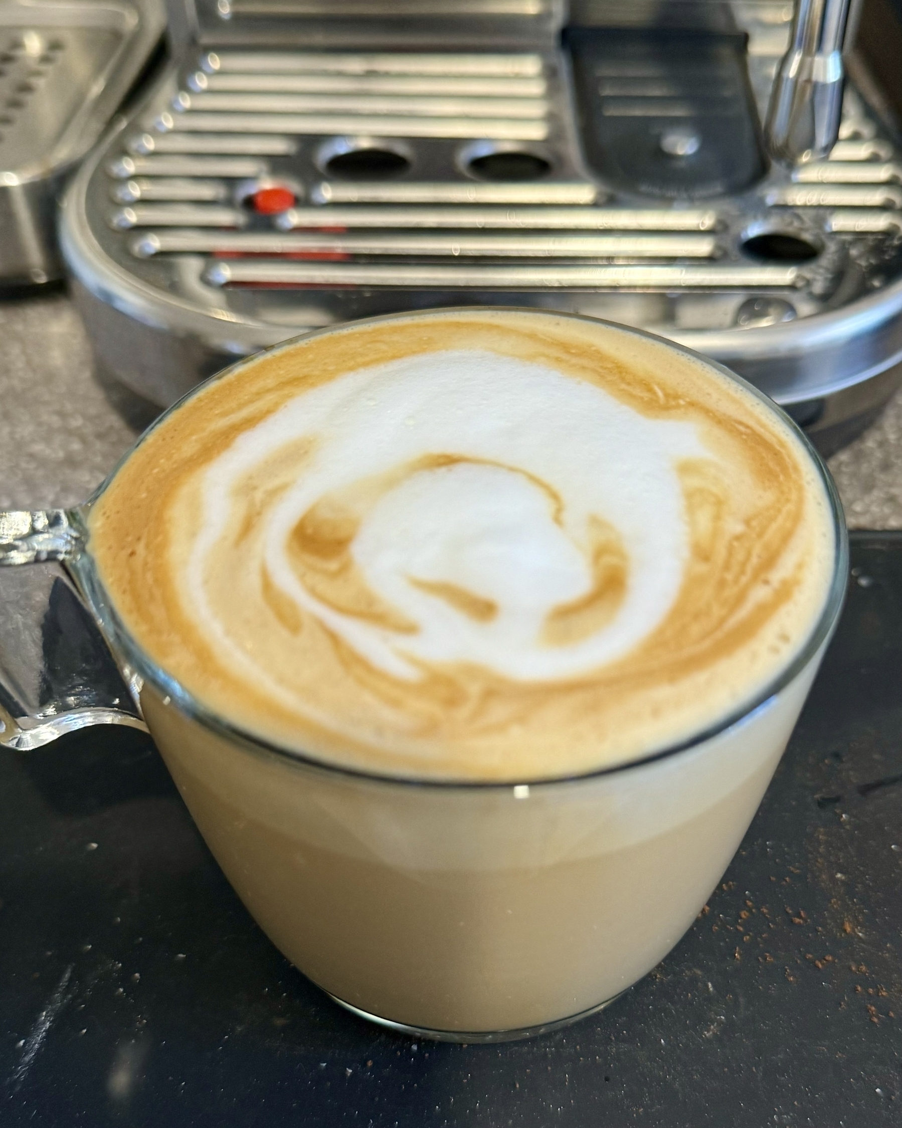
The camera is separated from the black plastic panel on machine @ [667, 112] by 15.7 inches.
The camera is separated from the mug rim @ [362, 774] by 8.7 inches.
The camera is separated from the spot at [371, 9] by 16.4 inches.
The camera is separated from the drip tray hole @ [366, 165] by 15.6 inches.
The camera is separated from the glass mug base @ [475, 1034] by 10.6 inches.
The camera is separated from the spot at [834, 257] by 13.8 inches.
